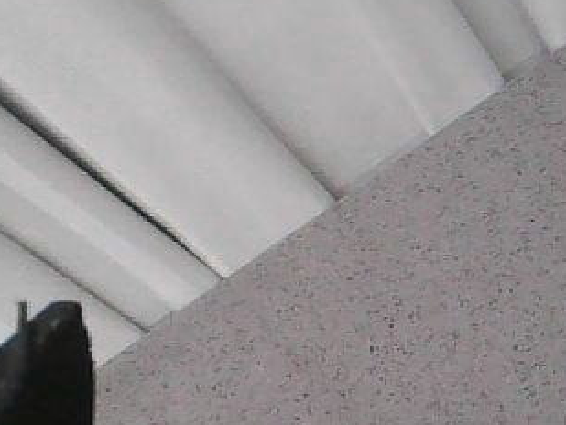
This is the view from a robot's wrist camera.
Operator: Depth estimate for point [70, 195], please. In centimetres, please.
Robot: 59.9 cm
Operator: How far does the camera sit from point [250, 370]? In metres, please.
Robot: 0.641 m
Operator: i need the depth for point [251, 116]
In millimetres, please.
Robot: 635 mm
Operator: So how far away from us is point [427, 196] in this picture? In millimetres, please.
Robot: 641 mm
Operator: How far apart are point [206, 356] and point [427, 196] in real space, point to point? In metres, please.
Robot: 0.196 m
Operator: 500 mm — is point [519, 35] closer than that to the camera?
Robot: no
